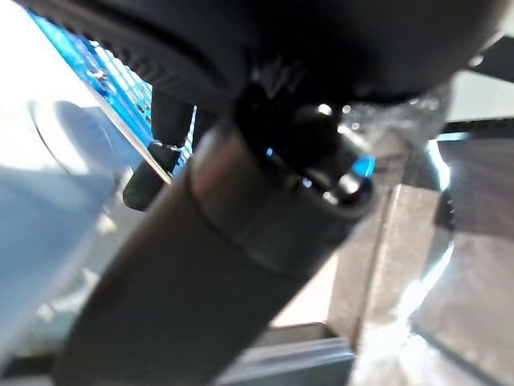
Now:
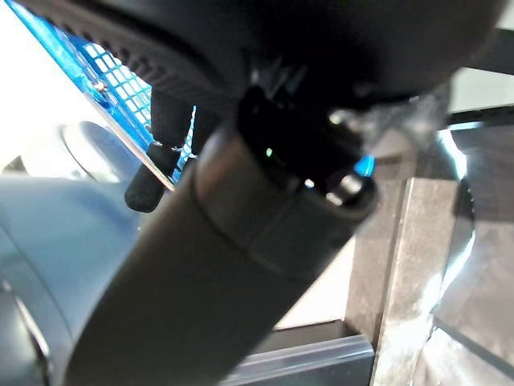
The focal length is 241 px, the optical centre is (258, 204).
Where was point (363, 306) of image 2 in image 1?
[344, 309]
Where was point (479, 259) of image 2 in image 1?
[456, 268]
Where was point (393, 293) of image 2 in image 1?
[374, 296]
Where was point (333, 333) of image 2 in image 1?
[314, 335]
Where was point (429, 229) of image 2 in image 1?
[411, 236]
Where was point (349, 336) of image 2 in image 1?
[329, 338]
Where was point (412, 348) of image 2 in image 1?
[389, 353]
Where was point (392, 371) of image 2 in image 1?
[369, 375]
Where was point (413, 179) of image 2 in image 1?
[399, 186]
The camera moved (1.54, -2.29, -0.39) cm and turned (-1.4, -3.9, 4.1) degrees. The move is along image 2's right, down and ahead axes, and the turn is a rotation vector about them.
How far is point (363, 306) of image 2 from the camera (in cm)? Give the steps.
In image 1: (344, 309)
Lens distortion: small
Without the rotation = (344, 309) rotated by (1.4, 3.9, -4.1) degrees = (369, 298)
Shift in y = 298 − 306 = -8 px, too small to triangulate
Depth ≈ 64.1 cm
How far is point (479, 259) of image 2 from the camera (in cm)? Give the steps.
In image 1: (456, 268)
Lens distortion: small
Without the rotation = (456, 268) rotated by (1.4, 3.9, -4.1) degrees = (488, 250)
Shift in x = 488 − 479 = 9 px, too small to triangulate
Depth ≈ 55.8 cm
